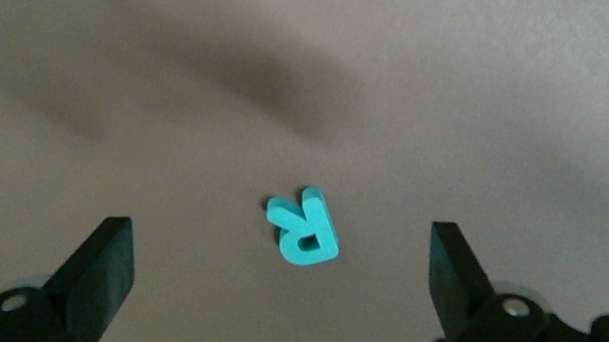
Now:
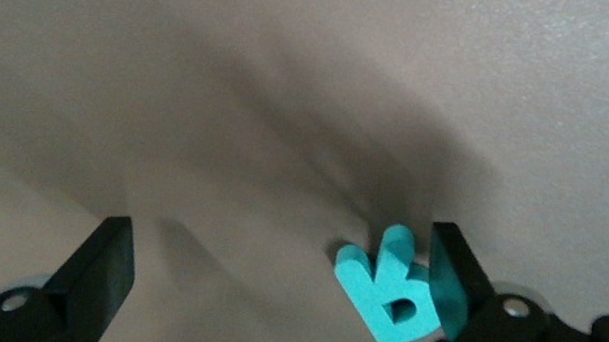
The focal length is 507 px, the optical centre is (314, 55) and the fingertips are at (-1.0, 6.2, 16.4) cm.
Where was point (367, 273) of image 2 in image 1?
[287, 216]
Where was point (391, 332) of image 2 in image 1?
[300, 255]
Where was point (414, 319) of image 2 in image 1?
[319, 248]
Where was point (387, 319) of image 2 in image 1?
[298, 247]
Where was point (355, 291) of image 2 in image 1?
[278, 230]
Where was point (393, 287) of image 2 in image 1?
[305, 226]
